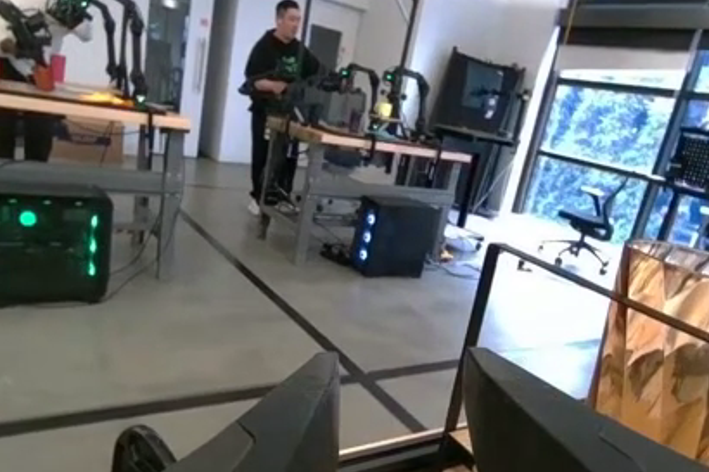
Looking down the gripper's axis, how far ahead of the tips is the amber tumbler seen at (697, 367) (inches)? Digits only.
5.2
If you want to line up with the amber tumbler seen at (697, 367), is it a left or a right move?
right
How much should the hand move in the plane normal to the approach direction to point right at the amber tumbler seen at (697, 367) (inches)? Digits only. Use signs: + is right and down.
5.9, 2.8
